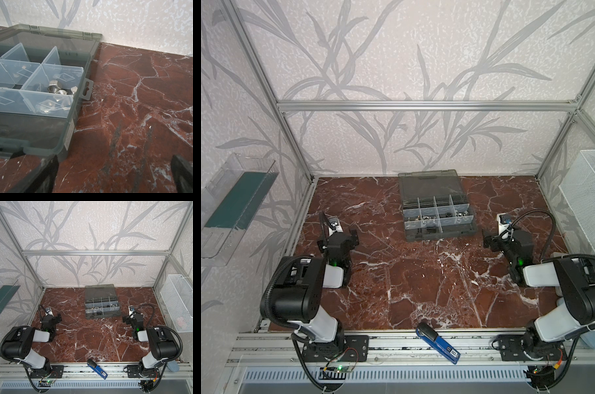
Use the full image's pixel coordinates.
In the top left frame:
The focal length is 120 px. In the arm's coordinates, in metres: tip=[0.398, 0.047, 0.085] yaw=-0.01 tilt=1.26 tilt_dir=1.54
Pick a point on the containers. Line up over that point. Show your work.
Containers: pixel (52, 56)
Spot straight below the gripper: (107, 181)
Offset right in the picture ≈ -0.115 m
Offset up in the picture ≈ 0.182 m
Picture right, in the arm's axes = (cos(yaw), sin(yaw)) = (cos(-0.01), sin(-0.01)) = (1.000, -0.010)
Picture up, in the arm's axes = (-sin(yaw), cos(yaw)) = (0.010, 1.000)
Move = offset right × picture right + offset up × picture up = -0.115 × (1.000, -0.010) + 0.182 × (0.010, 1.000) = (-0.113, 0.183) m
New position = tip + move = (0.398, 0.047) + (-0.113, 0.183) = (0.285, 0.230) m
Length of the move = √((-0.113)² + 0.183²) = 0.215 m
Already lined up (within 0.02 m)? 0.215 ≥ 0.02, so no
